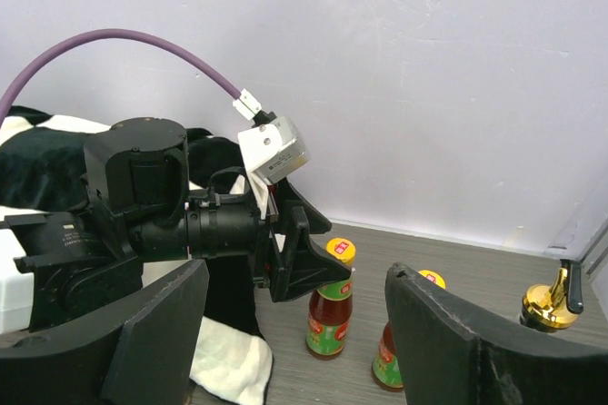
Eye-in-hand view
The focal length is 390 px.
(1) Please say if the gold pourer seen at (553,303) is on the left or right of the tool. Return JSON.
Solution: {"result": "right"}
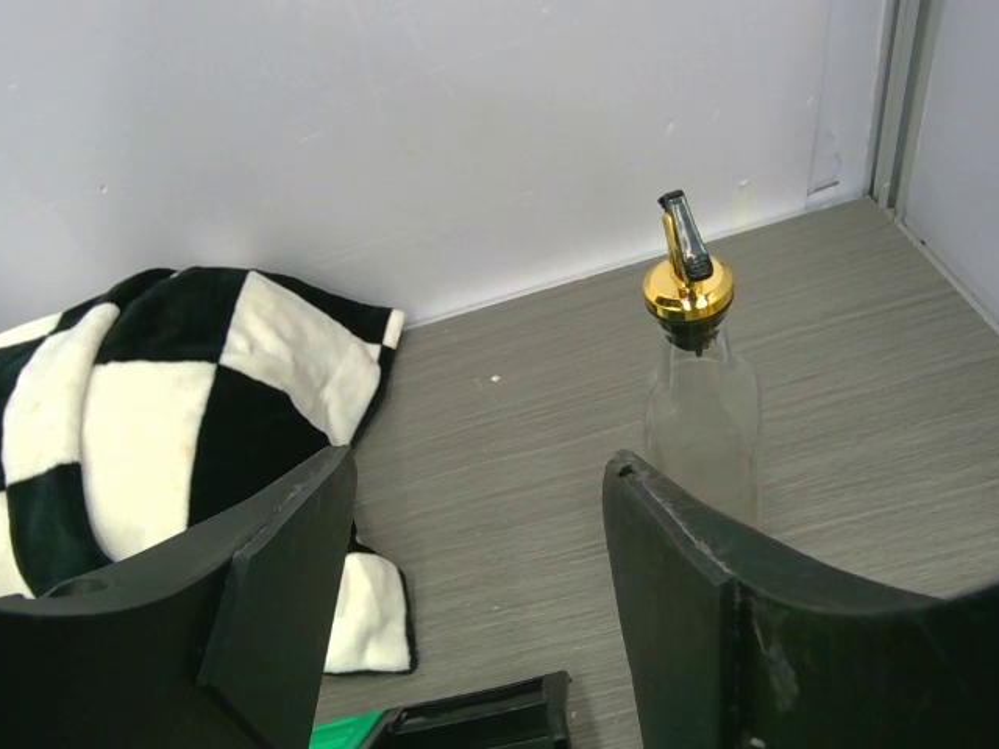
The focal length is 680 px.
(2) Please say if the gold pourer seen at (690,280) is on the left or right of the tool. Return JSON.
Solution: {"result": "right"}
